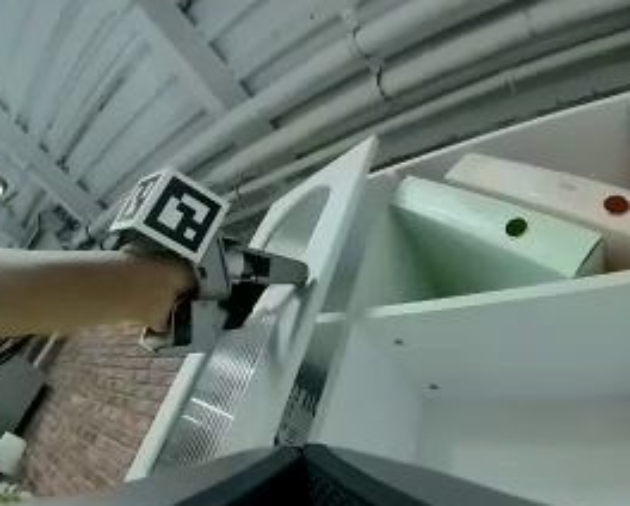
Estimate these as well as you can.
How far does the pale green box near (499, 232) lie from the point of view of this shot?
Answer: ~38.1cm.
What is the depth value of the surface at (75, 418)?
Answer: ~144.6cm.
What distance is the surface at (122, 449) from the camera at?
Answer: ~105.2cm.
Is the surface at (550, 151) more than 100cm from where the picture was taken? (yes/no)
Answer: No.
